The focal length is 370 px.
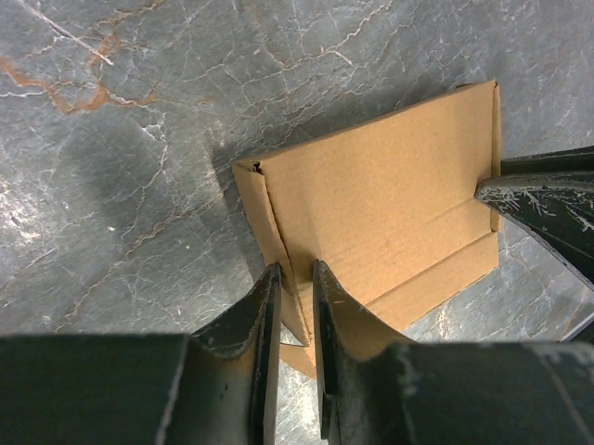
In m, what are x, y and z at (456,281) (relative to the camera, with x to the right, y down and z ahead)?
(0.083, 0.032, 0.197)

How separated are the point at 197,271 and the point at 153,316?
0.025 meters

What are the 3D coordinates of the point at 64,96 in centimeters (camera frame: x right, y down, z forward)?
(-7.7, -4.1, 11.6)

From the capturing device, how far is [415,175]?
16.3 centimetres

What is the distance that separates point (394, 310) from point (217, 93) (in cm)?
12.8

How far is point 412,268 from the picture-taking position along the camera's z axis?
0.179 m

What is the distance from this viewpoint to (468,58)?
0.194 metres

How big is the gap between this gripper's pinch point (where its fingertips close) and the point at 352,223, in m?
0.030

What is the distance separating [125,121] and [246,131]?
0.146ft

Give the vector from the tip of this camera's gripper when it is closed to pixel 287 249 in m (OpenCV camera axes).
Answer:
(-0.004, -0.009, -0.008)

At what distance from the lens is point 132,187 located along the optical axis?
0.437ft

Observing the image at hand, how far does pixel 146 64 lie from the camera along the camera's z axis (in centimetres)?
12.5

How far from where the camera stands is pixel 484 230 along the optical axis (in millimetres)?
199

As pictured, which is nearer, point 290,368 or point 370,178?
point 370,178

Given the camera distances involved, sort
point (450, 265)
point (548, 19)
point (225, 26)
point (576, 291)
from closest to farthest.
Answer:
point (225, 26), point (450, 265), point (548, 19), point (576, 291)

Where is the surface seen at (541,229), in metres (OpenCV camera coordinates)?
(0.115, 0.003, 0.173)

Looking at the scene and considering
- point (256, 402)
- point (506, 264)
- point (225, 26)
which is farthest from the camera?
point (506, 264)

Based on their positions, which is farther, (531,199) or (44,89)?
(531,199)

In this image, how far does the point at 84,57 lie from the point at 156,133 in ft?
0.101

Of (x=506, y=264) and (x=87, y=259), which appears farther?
(x=506, y=264)

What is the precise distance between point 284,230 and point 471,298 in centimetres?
18.1

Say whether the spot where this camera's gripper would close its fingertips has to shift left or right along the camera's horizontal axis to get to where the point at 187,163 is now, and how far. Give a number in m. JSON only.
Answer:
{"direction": "left", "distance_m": 0.042}

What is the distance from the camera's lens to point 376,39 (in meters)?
0.165

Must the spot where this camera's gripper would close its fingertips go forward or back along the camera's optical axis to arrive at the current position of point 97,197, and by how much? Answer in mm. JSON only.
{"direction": "back", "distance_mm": 21}

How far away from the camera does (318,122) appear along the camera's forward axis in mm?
162

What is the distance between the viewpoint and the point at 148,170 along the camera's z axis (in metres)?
0.134

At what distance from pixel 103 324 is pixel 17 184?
0.059 m
